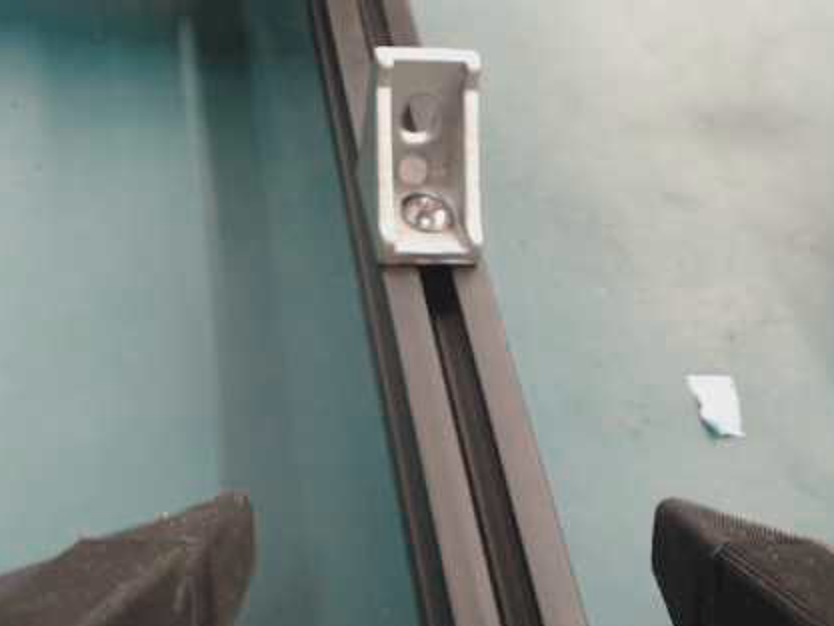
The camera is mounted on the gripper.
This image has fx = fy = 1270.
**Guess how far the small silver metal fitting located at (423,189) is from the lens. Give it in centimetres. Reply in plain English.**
The distance from the camera to the small silver metal fitting located at (423,189) is 23.5 cm.

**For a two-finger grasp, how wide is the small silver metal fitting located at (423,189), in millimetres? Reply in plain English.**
The span of the small silver metal fitting located at (423,189) from edge to edge is 21 mm.

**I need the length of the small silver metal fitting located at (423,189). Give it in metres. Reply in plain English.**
In real life, the small silver metal fitting located at (423,189) is about 0.037 m long.

